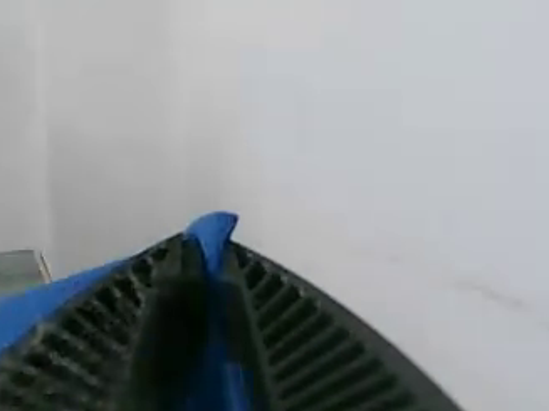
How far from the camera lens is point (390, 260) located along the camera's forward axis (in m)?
0.728

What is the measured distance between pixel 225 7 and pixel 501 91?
1.401 ft

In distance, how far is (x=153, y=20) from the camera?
42.68 inches

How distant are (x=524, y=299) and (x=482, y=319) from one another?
51 mm

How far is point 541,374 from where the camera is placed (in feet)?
1.980

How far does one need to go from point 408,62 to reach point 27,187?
3.717 ft

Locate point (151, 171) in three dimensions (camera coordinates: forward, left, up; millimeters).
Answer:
(1158, 187, 51)

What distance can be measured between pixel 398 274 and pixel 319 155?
15.1 cm

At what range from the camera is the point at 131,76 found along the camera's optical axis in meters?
1.169

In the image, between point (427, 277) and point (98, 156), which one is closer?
point (427, 277)

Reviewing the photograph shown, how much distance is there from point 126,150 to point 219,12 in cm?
37.8

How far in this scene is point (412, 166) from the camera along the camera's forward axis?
0.680m

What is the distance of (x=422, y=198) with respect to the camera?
26.64 inches

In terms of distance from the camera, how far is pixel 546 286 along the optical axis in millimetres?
582

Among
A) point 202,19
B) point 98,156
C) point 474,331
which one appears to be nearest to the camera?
point 474,331

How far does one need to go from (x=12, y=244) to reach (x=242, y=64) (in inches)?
36.01

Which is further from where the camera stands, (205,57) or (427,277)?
(205,57)

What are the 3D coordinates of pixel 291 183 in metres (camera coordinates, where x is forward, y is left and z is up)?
(0.847, -0.019, 0.024)

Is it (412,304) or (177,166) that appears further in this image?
(177,166)

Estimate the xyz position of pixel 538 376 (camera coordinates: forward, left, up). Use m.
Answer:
(0.607, -0.201, -0.129)

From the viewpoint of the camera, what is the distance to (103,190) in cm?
133.6

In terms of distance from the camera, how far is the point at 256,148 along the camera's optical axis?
0.898 m

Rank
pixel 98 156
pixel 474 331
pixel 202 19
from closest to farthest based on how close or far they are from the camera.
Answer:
pixel 474 331 → pixel 202 19 → pixel 98 156
